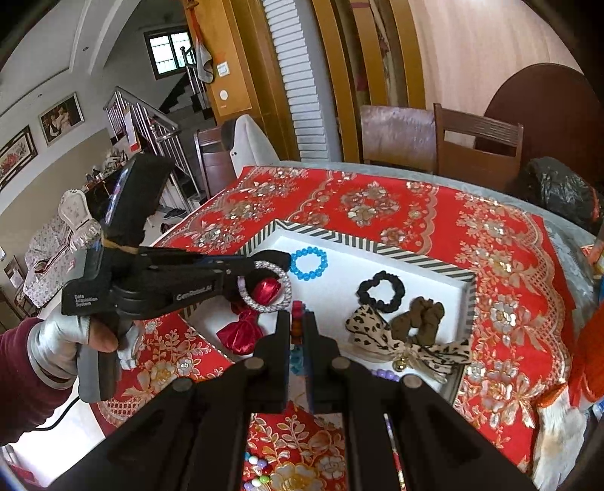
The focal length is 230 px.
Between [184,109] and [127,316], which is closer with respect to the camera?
[127,316]

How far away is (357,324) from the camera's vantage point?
9.10 inches

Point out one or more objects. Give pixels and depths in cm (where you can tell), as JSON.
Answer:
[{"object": "multicoloured beaded bracelet", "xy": [298, 324]}, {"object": "silver bracelet", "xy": [270, 289]}, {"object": "red satin bow", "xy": [244, 332], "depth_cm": 26.0}]

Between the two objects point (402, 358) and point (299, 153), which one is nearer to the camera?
point (402, 358)

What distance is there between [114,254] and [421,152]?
102.7cm

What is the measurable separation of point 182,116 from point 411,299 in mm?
3893

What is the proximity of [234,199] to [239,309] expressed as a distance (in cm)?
38.6

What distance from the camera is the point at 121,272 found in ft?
0.382

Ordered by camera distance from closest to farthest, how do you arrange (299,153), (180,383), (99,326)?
1. (180,383)
2. (99,326)
3. (299,153)

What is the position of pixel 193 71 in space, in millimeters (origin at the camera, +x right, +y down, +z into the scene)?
(-1616, -3071, 2612)

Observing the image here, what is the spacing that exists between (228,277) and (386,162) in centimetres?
99.2

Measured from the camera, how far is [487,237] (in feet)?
1.009

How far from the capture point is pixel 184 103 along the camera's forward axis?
121.25 inches

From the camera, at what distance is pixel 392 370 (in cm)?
20.6

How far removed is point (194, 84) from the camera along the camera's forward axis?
2.786 m

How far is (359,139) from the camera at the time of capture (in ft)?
3.278

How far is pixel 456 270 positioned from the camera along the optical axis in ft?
0.797

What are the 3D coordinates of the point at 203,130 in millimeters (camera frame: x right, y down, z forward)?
(-485, -706, 1068)
